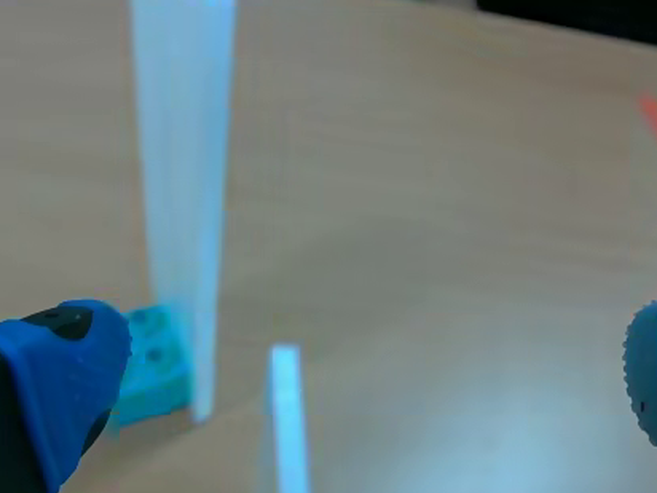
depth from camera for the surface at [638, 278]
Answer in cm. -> 31.2 centimetres.
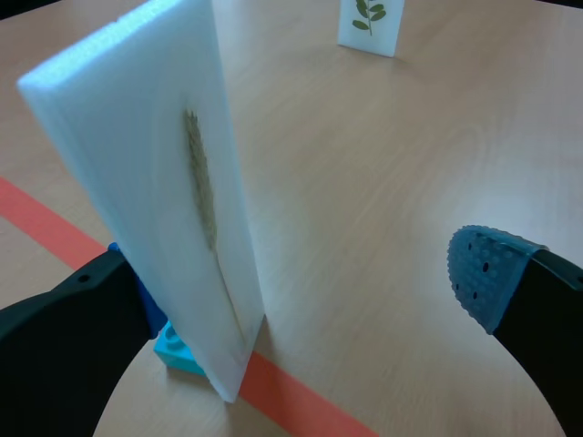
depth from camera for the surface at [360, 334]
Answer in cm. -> 17.6 centimetres.
